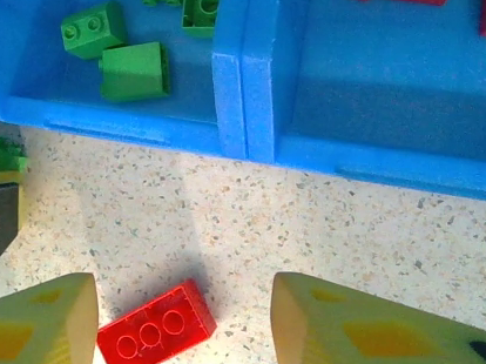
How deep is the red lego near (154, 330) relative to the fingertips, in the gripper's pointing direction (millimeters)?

111 millimeters.

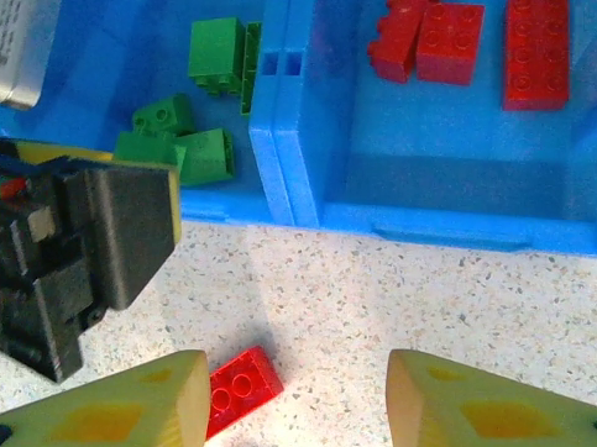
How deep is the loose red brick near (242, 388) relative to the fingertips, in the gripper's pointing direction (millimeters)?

136 millimeters.

